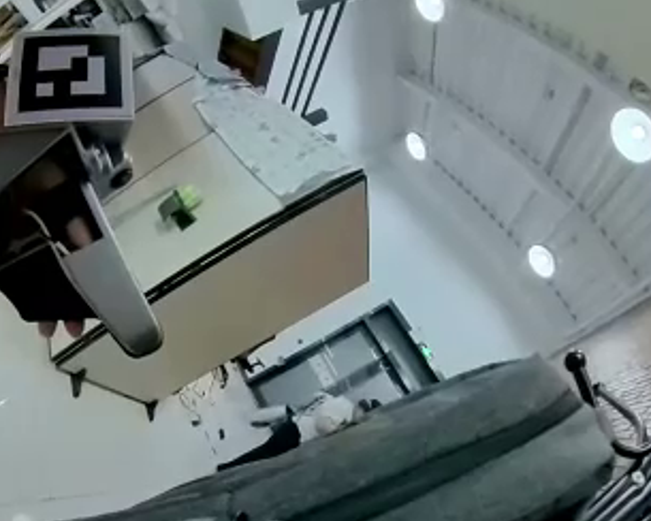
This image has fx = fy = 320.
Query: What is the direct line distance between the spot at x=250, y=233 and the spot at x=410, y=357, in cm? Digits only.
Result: 415.0
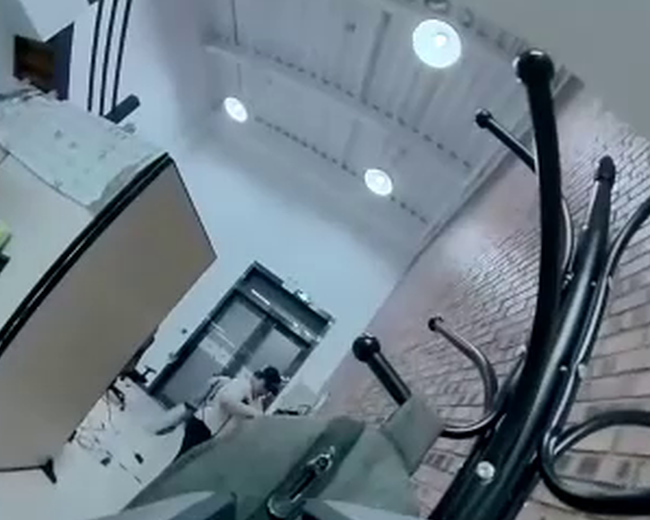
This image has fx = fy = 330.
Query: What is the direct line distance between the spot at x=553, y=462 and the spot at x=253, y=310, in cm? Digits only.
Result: 505.3
